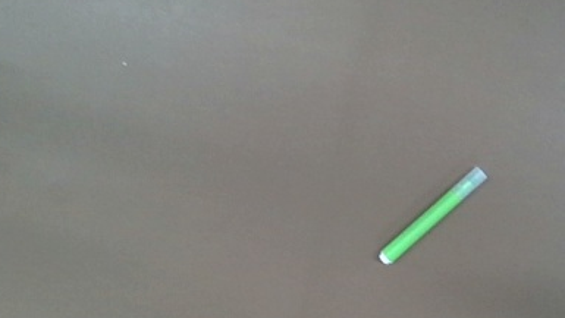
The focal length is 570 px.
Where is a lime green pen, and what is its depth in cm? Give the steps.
Pixel: (463, 189)
Edges: (381, 261), (482, 171)
Span in the image = √((482 - 381)² + (261 - 171)²) = 135 px
Actual span ≈ 13.3 cm
Depth = focal length · actual span / span in the image = 570 · 13.3 / 135 = 56.2 cm
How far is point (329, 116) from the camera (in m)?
0.56
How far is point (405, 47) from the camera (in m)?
0.55
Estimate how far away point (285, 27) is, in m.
0.55
